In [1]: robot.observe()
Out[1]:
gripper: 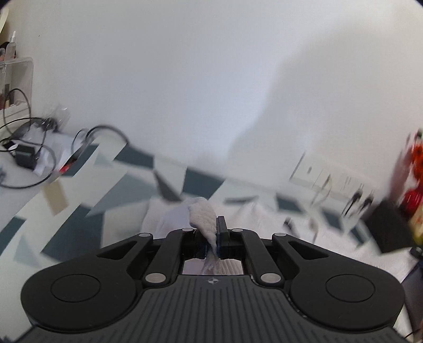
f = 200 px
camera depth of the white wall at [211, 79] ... 16.7 inches
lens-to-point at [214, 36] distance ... 14.6 inches
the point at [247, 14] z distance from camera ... 13.4 inches
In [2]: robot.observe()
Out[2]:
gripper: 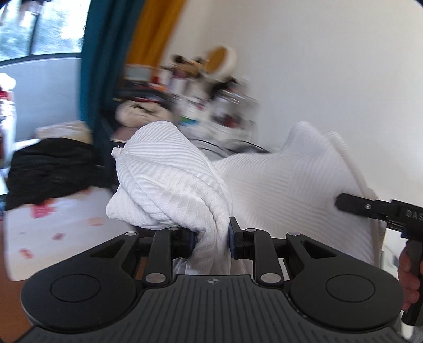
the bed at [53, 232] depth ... 17.6 inches
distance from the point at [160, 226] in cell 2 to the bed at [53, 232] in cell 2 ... 23.2 inches
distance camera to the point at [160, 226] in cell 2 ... 4.7 inches
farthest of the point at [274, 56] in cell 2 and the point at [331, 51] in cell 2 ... The point at [274, 56] in cell 2
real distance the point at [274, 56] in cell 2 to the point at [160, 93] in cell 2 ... 24.4 inches
